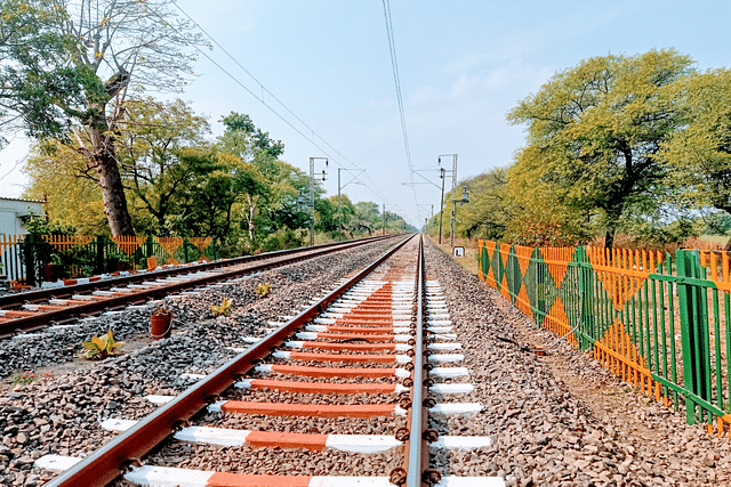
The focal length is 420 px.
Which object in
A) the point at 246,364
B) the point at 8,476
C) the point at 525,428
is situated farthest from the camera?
the point at 246,364

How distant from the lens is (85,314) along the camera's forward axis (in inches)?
264

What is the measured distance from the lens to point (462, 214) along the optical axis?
4331 cm

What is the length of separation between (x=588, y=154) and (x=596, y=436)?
23308 mm

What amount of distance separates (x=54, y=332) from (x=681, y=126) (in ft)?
88.7

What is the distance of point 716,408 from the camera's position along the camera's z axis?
317cm

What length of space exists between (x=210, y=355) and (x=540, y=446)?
11.8 feet

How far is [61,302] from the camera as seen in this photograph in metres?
7.67

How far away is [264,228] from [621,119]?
28737 mm

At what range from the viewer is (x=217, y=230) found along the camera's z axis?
26.8m

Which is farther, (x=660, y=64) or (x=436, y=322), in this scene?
(x=660, y=64)

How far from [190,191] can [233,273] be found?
602 inches

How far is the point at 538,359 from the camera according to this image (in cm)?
549

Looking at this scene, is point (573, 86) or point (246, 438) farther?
point (573, 86)

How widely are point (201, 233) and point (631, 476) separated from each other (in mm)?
26284

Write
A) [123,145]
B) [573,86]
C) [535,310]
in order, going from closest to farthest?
[535,310] < [123,145] < [573,86]

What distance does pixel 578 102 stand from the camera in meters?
26.3

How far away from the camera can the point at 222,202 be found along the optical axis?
25.6 meters

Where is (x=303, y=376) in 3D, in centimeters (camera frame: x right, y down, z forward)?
(-61, 130, 405)

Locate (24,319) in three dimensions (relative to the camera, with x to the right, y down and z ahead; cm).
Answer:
(-472, 106, 575)

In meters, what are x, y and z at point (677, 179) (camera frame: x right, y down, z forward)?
(15.01, -3.07, 19.95)

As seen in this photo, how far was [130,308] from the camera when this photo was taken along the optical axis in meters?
7.19

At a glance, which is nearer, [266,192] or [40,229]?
[40,229]
